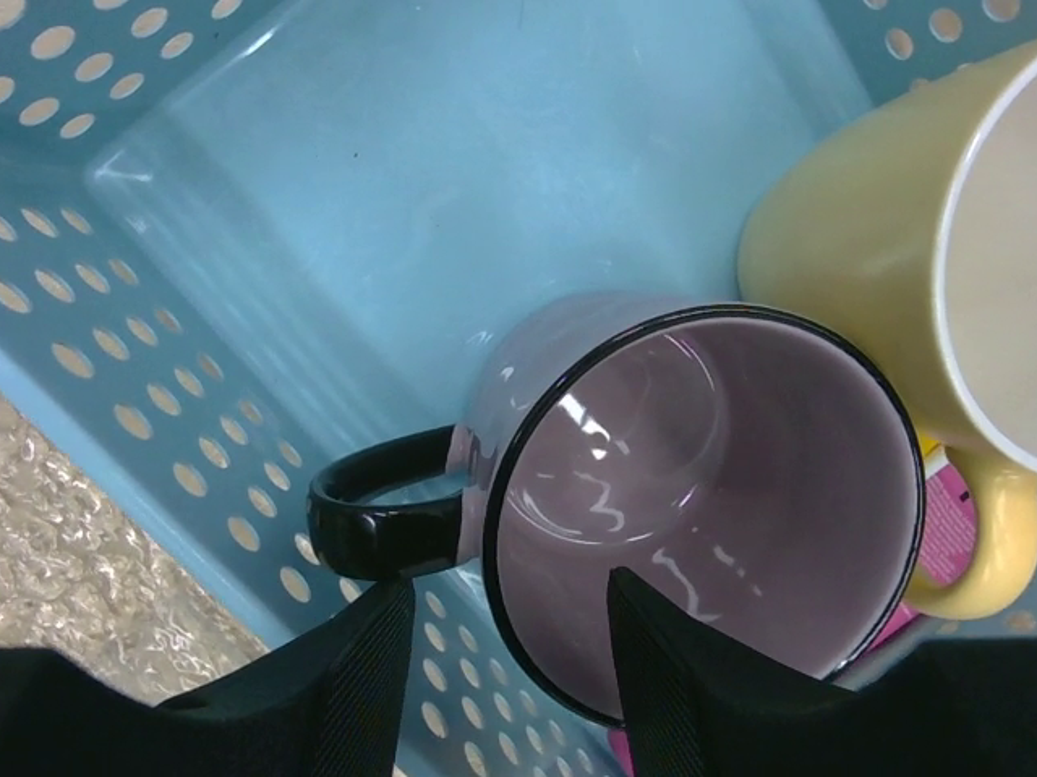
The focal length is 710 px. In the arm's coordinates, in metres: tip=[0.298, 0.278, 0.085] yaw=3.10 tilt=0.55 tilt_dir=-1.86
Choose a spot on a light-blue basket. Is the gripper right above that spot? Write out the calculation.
Light-blue basket: at (226, 209)
Spot straight below the gripper: (511, 570)
Error right in the picture: about -0.067 m
Error up in the picture: about 0.076 m
Picture right, in the arm's axes = (cos(yaw), sin(yaw)) = (cos(3.10), sin(3.10)) = (-0.999, 0.042)
Picture up, in the arm's axes = (-sin(yaw), cos(yaw)) = (-0.042, -0.999)
Move = error right * picture right + error up * picture up = -0.067 * (-0.999, 0.042) + 0.076 * (-0.042, -0.999) = (0.064, -0.079) m
Goal = tip + move = (0.298, 0.278) + (0.064, -0.079) = (0.362, 0.199) m
Length of the move = sqrt(0.064^2 + (-0.079)^2) = 0.102 m
Lined up (within 0.02 m)? 0.102 >= 0.02, so no
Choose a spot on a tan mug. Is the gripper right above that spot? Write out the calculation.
Tan mug: at (976, 233)
Spot straight below the gripper: (511, 570)
Error right in the picture: about 0.125 m
Error up in the picture: about 0.069 m
Picture right, in the arm's axes = (cos(yaw), sin(yaw)) = (cos(3.10), sin(3.10)) = (-0.999, 0.042)
Picture up, in the arm's axes = (-sin(yaw), cos(yaw)) = (-0.042, -0.999)
Move = error right * picture right + error up * picture up = 0.125 * (-0.999, 0.042) + 0.069 * (-0.042, -0.999) = (-0.128, -0.064) m
Goal = tip + move = (0.298, 0.278) + (-0.128, -0.064) = (0.170, 0.214) m
Length of the move = sqrt((-0.128)^2 + (-0.064)^2) = 0.143 m
Lined up (within 0.02 m)? 0.143 >= 0.02, so no
